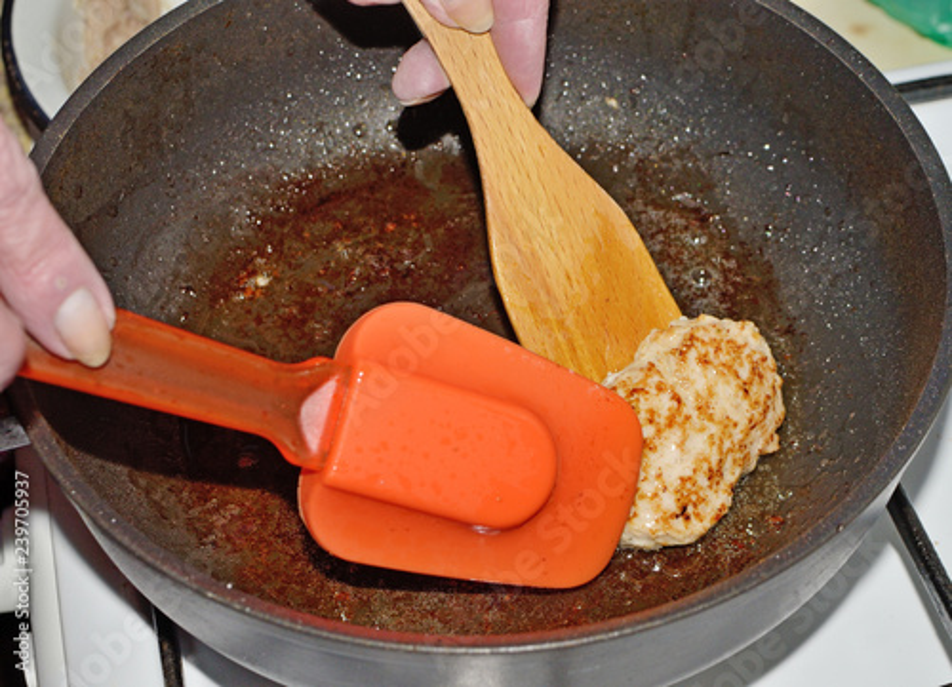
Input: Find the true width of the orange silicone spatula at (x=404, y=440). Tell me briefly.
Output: I'd say 64 millimetres.
